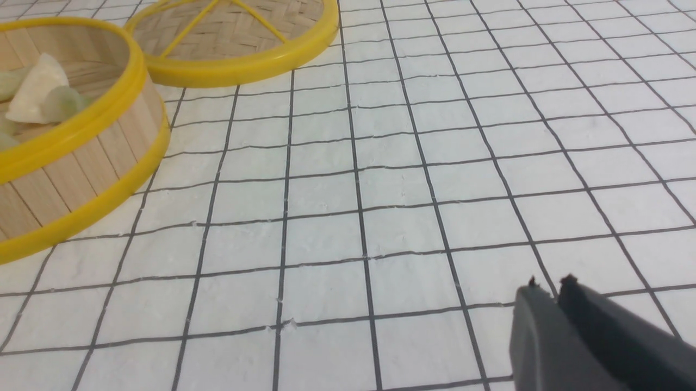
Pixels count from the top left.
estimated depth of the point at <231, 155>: 14.4 inches
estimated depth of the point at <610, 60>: 16.4 inches
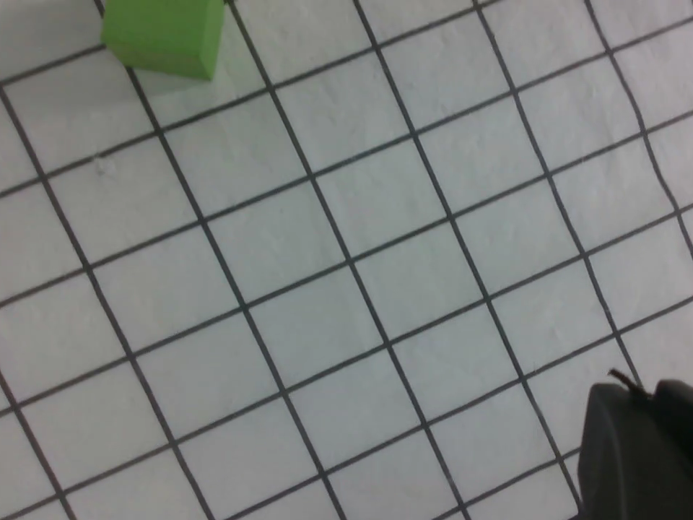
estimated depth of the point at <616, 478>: 3.6 inches
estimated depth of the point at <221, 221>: 11.0 inches
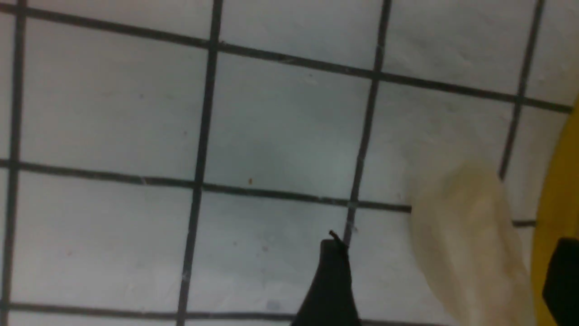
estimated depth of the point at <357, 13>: 4.9 inches
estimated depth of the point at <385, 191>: 5.4 inches
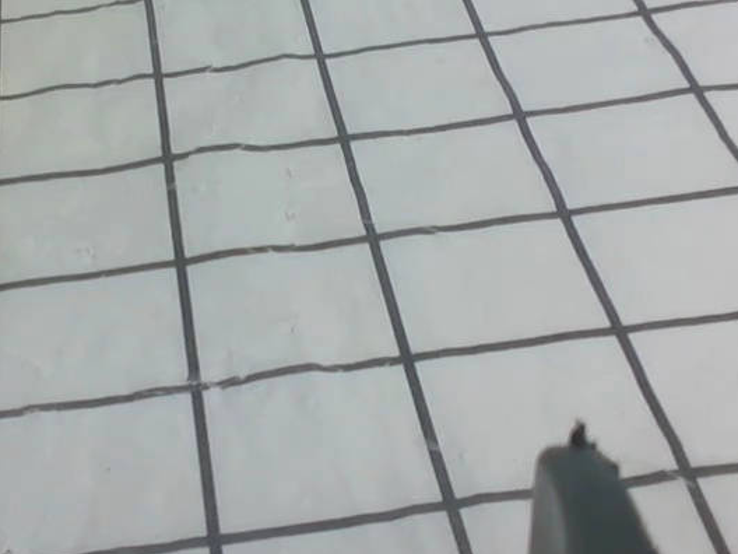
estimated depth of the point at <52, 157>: 13.2 inches
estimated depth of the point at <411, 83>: 13.9 inches
